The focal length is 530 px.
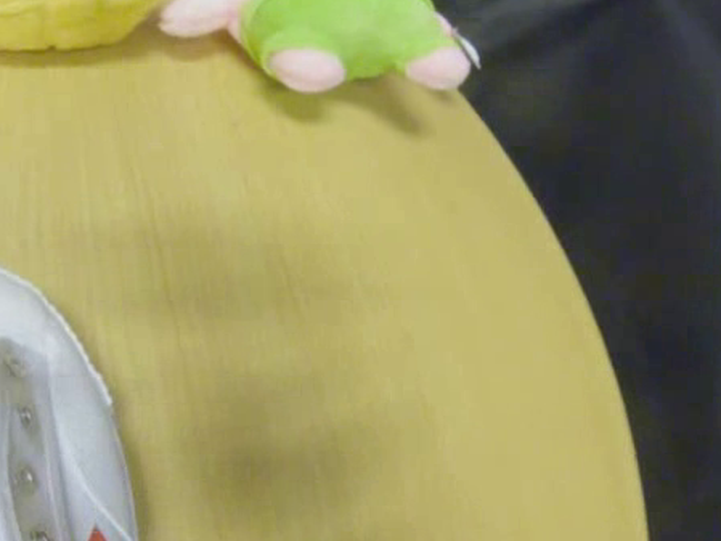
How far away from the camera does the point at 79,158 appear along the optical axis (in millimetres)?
239

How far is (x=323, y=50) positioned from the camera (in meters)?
0.31

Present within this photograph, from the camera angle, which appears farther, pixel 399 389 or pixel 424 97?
pixel 424 97

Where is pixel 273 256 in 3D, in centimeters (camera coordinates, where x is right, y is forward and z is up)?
(-4.2, 26.1, 0.9)

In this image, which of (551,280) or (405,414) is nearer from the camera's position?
(405,414)

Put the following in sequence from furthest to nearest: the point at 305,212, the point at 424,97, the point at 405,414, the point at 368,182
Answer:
the point at 424,97, the point at 368,182, the point at 305,212, the point at 405,414

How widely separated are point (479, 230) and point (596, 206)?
539 millimetres

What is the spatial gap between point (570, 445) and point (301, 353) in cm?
19.1

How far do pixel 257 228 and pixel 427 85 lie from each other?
18.0 centimetres

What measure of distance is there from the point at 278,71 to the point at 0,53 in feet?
0.58

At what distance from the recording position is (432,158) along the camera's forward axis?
0.39 m

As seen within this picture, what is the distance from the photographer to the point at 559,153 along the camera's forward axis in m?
0.87

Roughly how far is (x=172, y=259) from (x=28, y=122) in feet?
0.42

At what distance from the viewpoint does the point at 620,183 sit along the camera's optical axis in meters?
0.76

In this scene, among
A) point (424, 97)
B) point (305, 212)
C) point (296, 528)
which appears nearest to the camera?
point (296, 528)

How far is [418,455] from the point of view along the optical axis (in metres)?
0.24

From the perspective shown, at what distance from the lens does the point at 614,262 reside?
29.73 inches

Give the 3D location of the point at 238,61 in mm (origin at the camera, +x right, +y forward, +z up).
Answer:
(-73, 351, 179)

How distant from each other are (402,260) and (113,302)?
0.16 meters

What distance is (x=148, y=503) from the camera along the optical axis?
165 mm

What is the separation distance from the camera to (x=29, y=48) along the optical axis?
259 mm

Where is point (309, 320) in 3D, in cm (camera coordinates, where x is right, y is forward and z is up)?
(-2.4, 24.9, -2.7)
